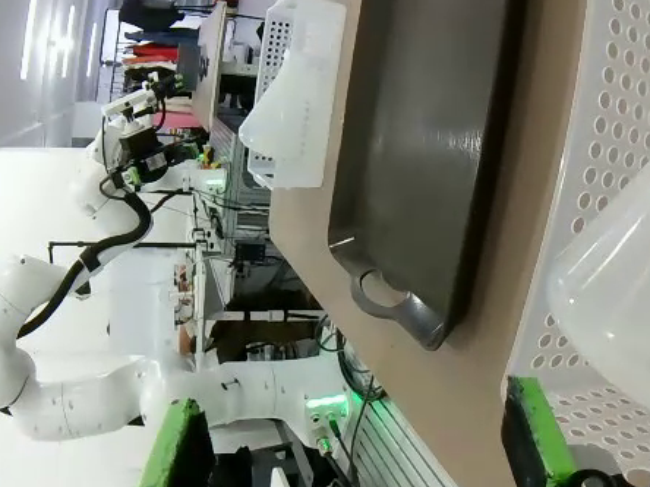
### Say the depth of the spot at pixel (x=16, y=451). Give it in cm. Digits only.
306.3

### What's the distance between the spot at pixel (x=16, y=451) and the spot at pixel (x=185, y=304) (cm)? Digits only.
183.7

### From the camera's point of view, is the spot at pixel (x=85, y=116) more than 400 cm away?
Yes.

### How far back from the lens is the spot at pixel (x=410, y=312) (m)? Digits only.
0.475

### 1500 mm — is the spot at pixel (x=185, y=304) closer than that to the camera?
No.

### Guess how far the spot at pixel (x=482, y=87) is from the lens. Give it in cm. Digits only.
40.1

